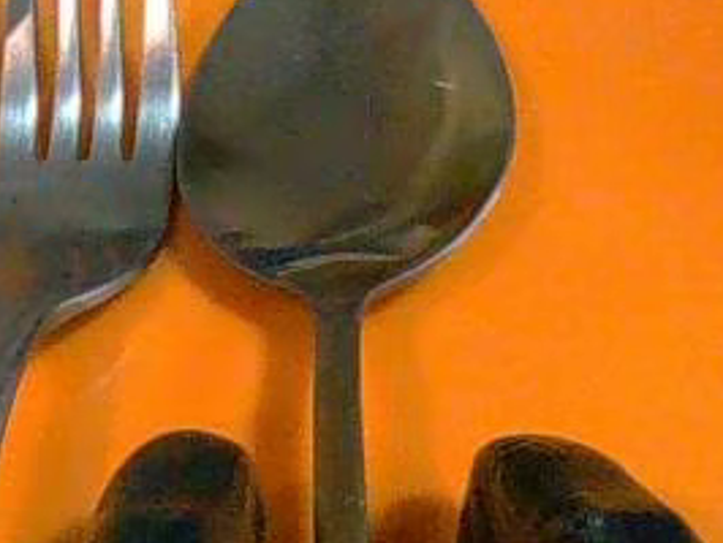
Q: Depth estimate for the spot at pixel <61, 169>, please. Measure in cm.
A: approx. 13.5cm
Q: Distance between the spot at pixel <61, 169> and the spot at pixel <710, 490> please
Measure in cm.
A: approx. 8.3cm
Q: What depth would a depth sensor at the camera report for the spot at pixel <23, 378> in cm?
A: approx. 11.7cm
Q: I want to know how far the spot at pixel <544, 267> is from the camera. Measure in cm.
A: approx. 12.6cm
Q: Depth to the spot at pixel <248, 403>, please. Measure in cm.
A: approx. 11.6cm
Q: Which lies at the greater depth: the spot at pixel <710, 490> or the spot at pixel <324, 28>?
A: the spot at pixel <324, 28>
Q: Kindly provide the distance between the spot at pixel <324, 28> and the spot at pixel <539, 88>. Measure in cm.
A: approx. 2.7cm
